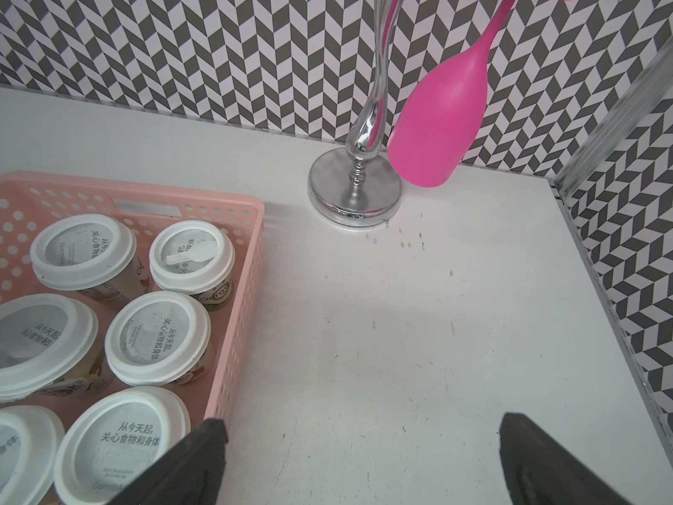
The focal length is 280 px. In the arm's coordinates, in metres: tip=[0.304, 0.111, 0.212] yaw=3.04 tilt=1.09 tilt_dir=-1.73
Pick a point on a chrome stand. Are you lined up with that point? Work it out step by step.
Chrome stand: at (354, 181)
Where the gripper would land if lowered straight down: (323, 461)
Offset right in the image ≈ 0.030 m
Offset up in the image ≈ 0.330 m
Image right, in the arm's axes = (cos(yaw), sin(yaw)) = (cos(3.04), sin(3.04)) = (-0.995, 0.101)
Image up, in the arm's axes = (-sin(yaw), cos(yaw)) = (-0.101, -0.995)
Move = offset right * image right + offset up * image up = 0.030 * (-0.995, 0.101) + 0.330 * (-0.101, -0.995) = (-0.063, -0.325) m
Target = tip + move = (0.304, 0.111) + (-0.063, -0.325) = (0.241, -0.214) m
Distance to move = sqrt((-0.063)^2 + (-0.325)^2) = 0.331 m
Lined up (within 0.02 m)? 0.331 >= 0.02, so no
